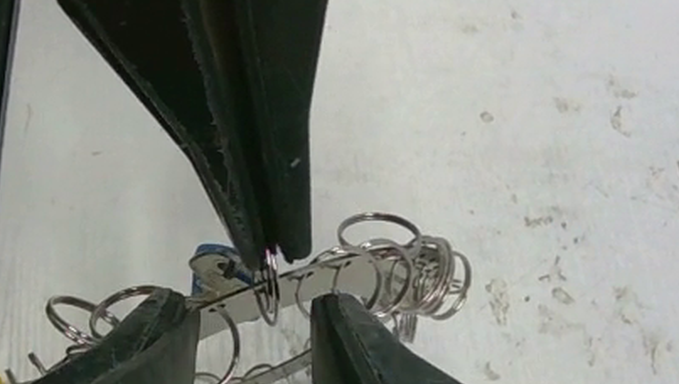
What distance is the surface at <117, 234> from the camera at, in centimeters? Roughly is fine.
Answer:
31 cm
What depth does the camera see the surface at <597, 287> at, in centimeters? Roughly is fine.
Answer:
36 cm
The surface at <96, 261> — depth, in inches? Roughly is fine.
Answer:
12 in
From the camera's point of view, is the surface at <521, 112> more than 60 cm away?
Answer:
nope
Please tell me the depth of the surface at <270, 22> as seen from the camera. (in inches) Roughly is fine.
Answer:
5 in
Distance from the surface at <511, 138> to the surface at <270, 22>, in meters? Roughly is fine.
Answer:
0.29 m
